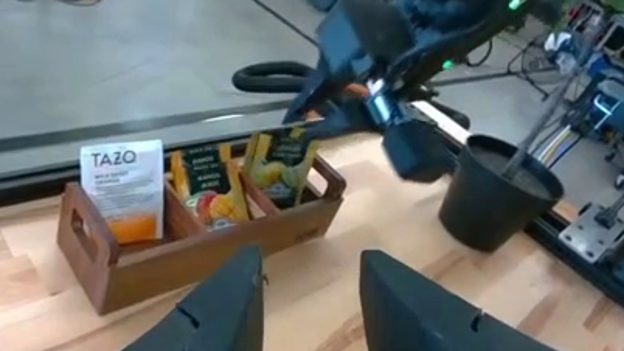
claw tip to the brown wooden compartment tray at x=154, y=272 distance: 27.4 cm
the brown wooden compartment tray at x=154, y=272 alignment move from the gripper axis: left 9.6 cm, down 12.9 cm
